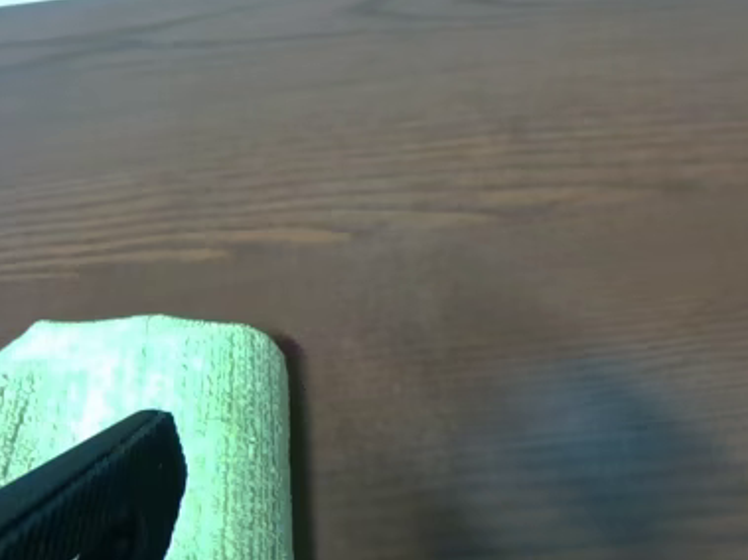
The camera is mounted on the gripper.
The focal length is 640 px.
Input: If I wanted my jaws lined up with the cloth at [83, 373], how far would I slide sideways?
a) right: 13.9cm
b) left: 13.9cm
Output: b
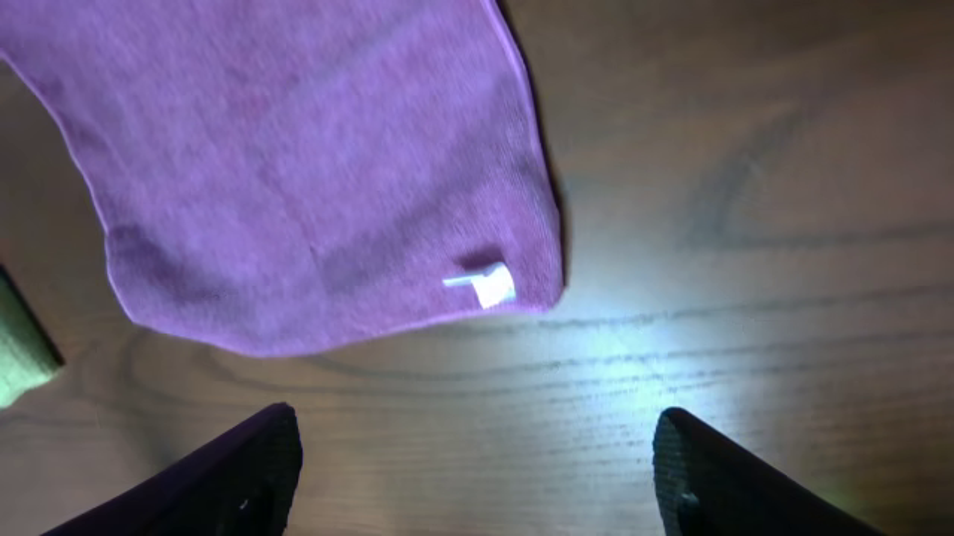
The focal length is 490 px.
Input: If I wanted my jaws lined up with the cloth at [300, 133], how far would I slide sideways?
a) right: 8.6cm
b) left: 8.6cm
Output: b
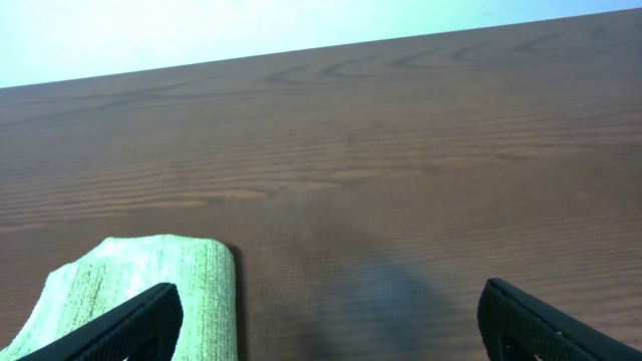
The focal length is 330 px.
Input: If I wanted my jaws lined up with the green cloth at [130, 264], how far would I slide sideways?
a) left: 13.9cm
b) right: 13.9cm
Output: a
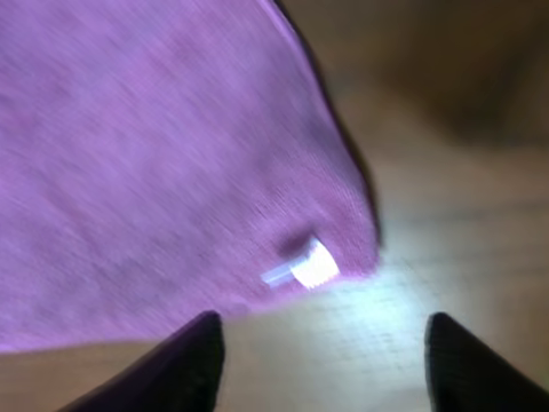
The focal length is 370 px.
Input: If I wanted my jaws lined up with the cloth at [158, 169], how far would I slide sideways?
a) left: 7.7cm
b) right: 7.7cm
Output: a
